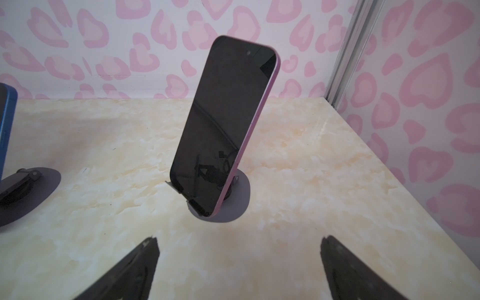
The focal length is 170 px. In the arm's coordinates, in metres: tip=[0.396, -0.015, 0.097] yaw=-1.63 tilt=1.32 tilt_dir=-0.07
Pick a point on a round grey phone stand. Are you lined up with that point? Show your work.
Round grey phone stand: at (235, 203)
Spot straight below the gripper: (236, 289)
Gap right in the image: about -0.001 m
Gap up in the image: about 0.080 m
Image right, in the arm's axes = (cos(yaw), sin(yaw)) = (cos(-1.63), sin(-1.63)) = (-0.059, -0.998)
Image up, in the arm's axes = (-sin(yaw), cos(yaw)) = (0.998, -0.059)
Move = gap right * image right + gap up * image up = -0.001 * (-0.059, -0.998) + 0.080 * (0.998, -0.059) = (0.080, -0.004) m
New position = tip + move = (0.396, -0.015) + (0.080, -0.004) = (0.476, -0.019) m
Length of the move = sqrt(0.080^2 + (-0.004)^2) = 0.080 m
Lined up (within 0.02 m)? 0.080 >= 0.02, so no
